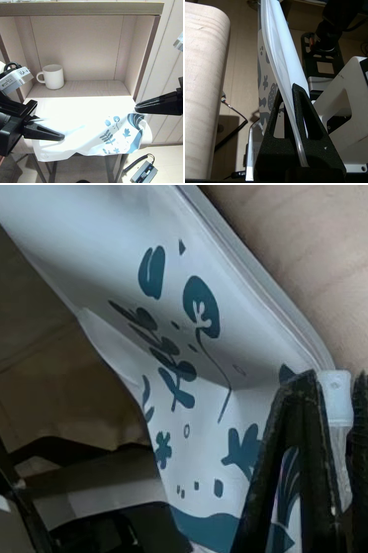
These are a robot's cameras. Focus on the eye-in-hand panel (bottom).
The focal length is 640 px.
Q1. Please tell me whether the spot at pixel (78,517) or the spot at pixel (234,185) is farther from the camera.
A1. The spot at pixel (78,517).

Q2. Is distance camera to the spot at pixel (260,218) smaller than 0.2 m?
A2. No.

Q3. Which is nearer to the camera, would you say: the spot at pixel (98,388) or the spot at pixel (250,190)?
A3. The spot at pixel (250,190).

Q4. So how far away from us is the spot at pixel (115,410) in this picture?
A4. 1.177 m.

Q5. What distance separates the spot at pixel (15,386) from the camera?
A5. 1.252 m.

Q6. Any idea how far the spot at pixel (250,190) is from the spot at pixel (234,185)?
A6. 0.012 m.

